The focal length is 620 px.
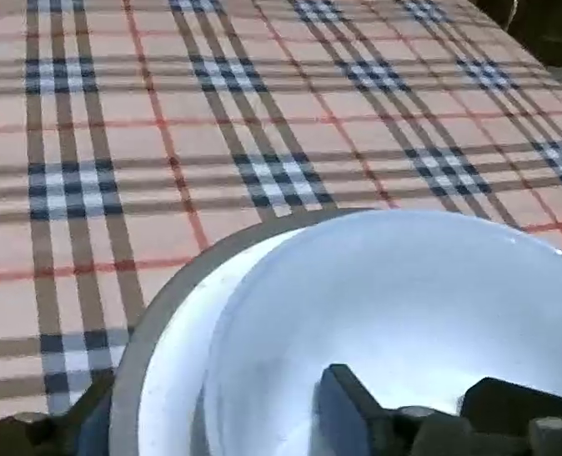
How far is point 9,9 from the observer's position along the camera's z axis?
376mm

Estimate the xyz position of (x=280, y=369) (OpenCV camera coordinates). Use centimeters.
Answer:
(0.0, 3.6, 15.5)

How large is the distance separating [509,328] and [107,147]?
205 mm

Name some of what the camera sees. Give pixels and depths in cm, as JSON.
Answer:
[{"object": "white plate", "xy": [173, 426], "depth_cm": 12.2}, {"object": "plaid tablecloth", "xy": [60, 110], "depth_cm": 30.8}, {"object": "grey metal plate", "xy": [127, 417], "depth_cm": 12.1}, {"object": "white bowl", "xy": [444, 318], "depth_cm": 18.2}]

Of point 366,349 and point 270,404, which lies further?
point 366,349

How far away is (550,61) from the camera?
173.7 cm

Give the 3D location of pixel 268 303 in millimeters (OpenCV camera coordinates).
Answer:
(-3, 18, 149)

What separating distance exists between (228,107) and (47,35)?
0.428ft

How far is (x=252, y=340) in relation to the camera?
0.471 feet

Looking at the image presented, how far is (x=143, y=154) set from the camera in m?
0.30

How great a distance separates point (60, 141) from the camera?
0.953ft

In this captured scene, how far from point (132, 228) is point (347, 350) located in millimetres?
122

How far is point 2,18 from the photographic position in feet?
1.20

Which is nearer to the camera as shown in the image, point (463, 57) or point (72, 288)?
point (72, 288)

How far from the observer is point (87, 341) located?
0.21 m

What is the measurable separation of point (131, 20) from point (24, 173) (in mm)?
172

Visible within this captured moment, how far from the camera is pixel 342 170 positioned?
0.32 meters

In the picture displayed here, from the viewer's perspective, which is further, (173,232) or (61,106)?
(61,106)
